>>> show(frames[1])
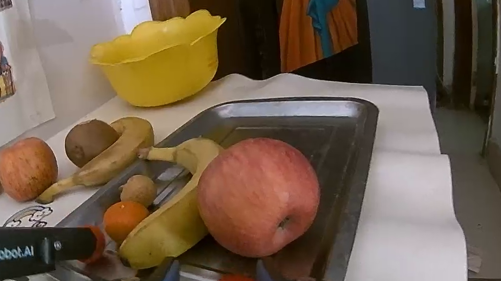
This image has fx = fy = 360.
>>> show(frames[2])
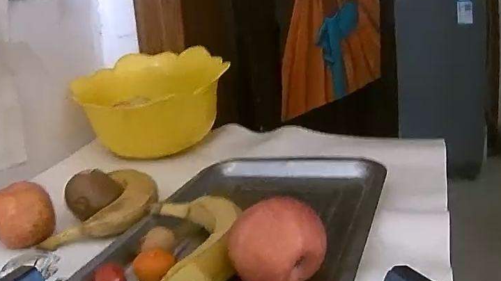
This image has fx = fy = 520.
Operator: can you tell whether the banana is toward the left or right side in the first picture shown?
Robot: left
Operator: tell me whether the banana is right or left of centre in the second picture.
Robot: left
